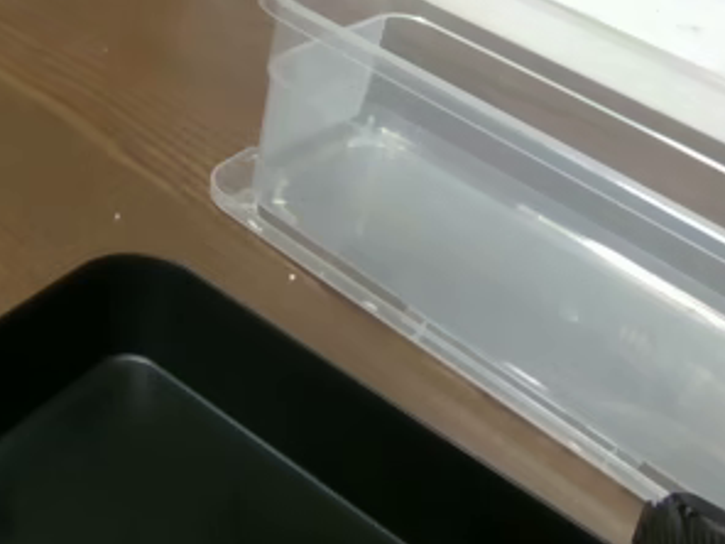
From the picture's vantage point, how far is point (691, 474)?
302mm

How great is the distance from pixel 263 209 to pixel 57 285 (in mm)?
128

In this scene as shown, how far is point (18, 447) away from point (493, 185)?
0.596 ft

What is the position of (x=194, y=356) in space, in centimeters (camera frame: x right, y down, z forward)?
(-5.7, 2.8, 26.4)

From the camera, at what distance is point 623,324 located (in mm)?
290

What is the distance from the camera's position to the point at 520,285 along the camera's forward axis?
11.96 inches

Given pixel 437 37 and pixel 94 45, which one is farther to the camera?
pixel 94 45

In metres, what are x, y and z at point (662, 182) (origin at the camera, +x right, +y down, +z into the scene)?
(0.133, -0.041, 0.375)

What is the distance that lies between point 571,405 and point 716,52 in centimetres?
32.9

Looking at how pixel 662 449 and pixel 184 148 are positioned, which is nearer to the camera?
pixel 662 449

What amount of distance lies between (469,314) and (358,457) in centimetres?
9.5

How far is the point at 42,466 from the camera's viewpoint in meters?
0.23

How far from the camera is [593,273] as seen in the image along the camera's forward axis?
0.29m

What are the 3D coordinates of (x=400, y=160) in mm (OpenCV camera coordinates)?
(13, -42, 304)

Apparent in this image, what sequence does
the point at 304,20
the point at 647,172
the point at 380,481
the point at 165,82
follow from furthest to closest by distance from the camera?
the point at 165,82 > the point at 647,172 > the point at 304,20 > the point at 380,481

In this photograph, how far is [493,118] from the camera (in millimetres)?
269

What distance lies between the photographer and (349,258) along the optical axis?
1.106ft

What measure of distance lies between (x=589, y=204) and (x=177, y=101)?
0.766 ft

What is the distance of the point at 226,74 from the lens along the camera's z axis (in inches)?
17.59

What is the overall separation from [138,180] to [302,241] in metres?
0.08

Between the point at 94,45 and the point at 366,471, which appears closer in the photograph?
the point at 366,471

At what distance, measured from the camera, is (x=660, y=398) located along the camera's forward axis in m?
0.31

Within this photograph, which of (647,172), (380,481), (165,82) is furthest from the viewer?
(165,82)
